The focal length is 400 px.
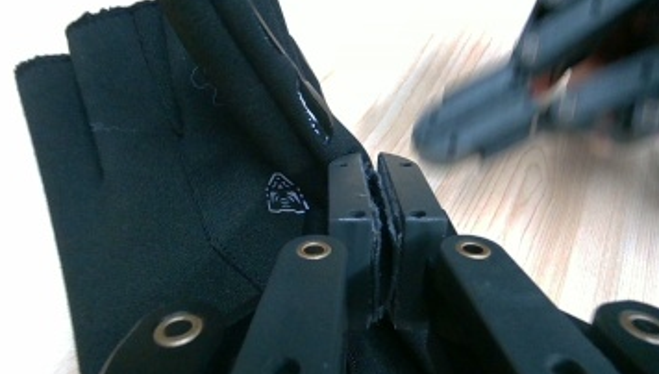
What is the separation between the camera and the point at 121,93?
0.457 feet

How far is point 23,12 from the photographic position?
5.63 inches

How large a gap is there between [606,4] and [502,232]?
9.7cm

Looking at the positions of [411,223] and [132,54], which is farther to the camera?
[132,54]

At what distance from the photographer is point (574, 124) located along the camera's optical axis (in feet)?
0.40

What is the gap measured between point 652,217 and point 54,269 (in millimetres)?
295

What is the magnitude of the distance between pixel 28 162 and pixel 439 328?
0.376 ft

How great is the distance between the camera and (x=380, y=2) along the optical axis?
0.22m

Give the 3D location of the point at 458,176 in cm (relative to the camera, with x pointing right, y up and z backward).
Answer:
(6.0, 0.5, -18.6)

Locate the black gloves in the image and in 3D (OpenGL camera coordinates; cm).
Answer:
(154,204), at (-5.3, -0.5, -12.3)

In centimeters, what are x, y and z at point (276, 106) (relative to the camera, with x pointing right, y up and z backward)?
(-1.6, 2.5, -12.5)

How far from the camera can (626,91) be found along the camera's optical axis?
0.12m

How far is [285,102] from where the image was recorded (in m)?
0.12

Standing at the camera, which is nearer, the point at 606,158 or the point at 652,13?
the point at 652,13

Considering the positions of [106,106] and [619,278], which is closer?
[106,106]

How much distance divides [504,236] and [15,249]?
0.18m

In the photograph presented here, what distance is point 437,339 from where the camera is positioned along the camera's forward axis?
0.255 feet

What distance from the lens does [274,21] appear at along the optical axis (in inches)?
4.60
